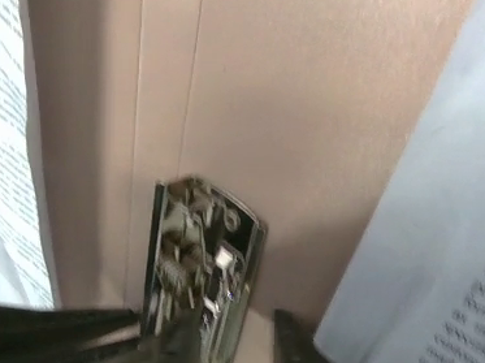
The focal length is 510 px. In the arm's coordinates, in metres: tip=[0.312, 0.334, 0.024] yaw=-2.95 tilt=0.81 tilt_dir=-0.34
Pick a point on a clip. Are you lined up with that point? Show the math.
Clip: pixel (202, 262)
Where the gripper would land if lowered straight down: (256, 309)
Error right in the image ≈ -0.019 m
Error up in the image ≈ 0.010 m
Image right, in the arm's axes = (cos(yaw), sin(yaw)) = (cos(-2.95), sin(-2.95)) = (-0.982, -0.190)
Image up, in the arm's axes = (-sin(yaw), cos(yaw)) = (0.190, -0.982)
Move = error right × image right + error up × image up = -0.019 × (-0.982, -0.190) + 0.010 × (0.190, -0.982) = (0.021, -0.006) m
Goal = tip + move = (0.312, 0.334) + (0.021, -0.006) = (0.333, 0.328) m
Distance to move = √(0.021² + (-0.006)²) = 0.022 m
Lined up (within 0.02 m)? 0.022 ≥ 0.02, so no
